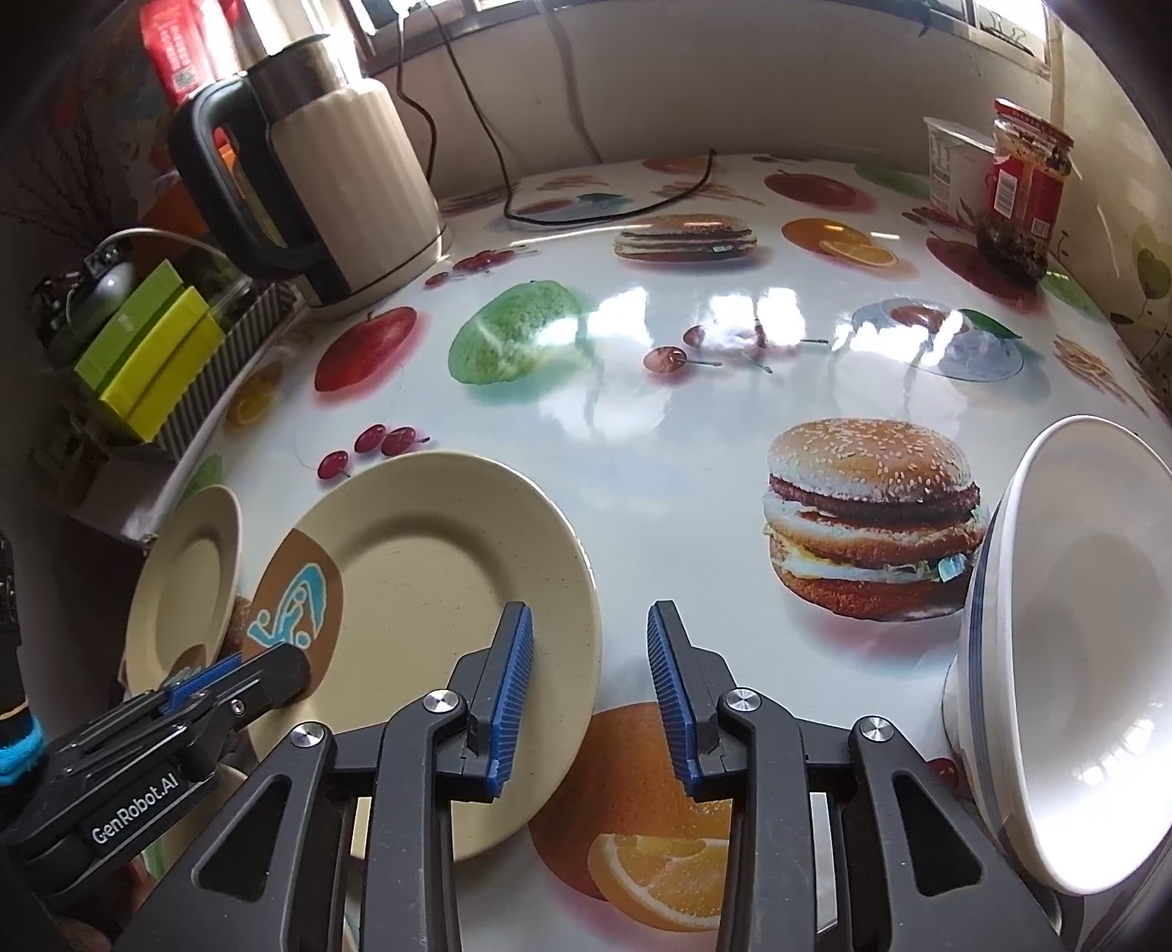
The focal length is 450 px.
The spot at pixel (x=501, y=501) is 0.7 inches above the table.
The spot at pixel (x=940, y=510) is 0.0 inches above the table.
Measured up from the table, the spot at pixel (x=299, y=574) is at 0.6 inches.
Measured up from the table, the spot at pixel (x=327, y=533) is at 0.6 inches.
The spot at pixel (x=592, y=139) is 1.0 inches above the table.
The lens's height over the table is 5.4 inches.
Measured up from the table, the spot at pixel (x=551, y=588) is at 0.6 inches.
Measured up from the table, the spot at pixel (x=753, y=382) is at 0.0 inches.
